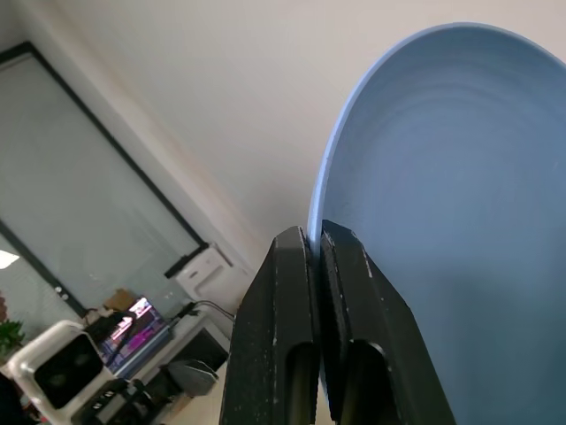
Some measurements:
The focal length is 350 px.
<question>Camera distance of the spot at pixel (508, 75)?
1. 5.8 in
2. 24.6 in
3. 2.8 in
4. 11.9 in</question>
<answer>1</answer>
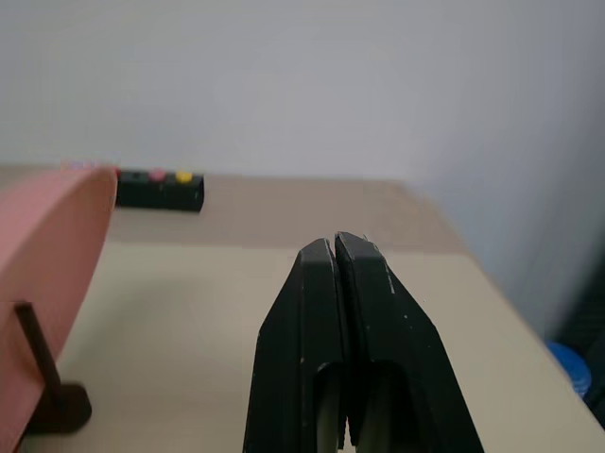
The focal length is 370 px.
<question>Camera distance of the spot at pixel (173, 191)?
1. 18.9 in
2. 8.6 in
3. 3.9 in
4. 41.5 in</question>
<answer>1</answer>
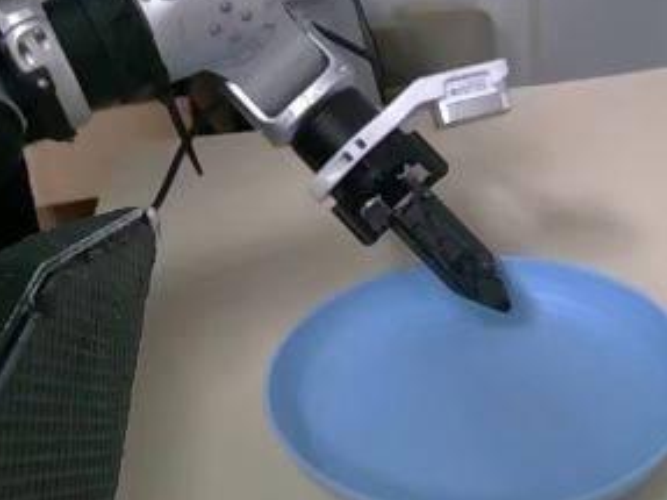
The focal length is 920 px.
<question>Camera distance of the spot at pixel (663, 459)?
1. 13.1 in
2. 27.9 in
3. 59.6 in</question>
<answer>1</answer>
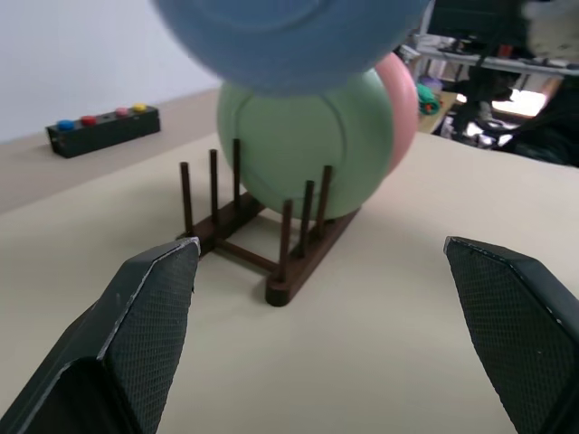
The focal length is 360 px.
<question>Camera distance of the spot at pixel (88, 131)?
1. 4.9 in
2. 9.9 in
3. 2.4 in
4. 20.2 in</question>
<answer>4</answer>
